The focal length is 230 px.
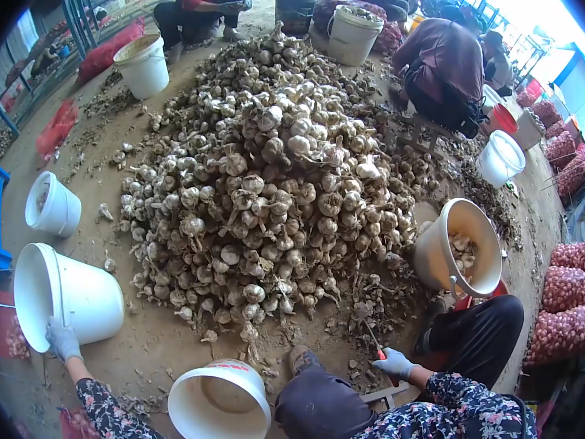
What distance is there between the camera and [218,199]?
0.550 meters

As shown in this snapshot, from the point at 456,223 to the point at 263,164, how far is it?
729mm

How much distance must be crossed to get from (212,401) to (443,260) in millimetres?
840

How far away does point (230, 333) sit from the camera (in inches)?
24.22

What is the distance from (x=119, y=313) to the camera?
0.564 meters

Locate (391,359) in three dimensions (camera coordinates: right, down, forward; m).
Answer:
(0.249, 0.351, 0.445)

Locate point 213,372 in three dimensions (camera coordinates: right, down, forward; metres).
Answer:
(-0.178, 0.339, 0.394)

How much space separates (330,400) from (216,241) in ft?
1.590

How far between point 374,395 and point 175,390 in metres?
0.623

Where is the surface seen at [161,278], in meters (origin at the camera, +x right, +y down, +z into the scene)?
(-0.410, 0.181, 0.601)

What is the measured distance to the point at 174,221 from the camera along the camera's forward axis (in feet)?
1.908

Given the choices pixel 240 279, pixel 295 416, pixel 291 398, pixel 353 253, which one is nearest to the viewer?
pixel 295 416

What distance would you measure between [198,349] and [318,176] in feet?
2.114

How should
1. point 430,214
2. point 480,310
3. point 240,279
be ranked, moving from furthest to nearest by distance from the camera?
point 430,214
point 240,279
point 480,310

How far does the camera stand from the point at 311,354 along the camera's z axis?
592 mm

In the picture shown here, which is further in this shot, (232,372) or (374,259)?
(374,259)

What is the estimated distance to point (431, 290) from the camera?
72.0 cm

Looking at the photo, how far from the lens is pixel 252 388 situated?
0.390 m

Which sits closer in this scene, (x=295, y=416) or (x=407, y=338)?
(x=295, y=416)

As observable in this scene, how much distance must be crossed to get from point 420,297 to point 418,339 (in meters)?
0.161

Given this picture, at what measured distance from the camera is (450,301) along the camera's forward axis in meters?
0.695

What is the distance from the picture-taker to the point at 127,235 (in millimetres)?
713

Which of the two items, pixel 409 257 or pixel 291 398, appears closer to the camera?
pixel 291 398
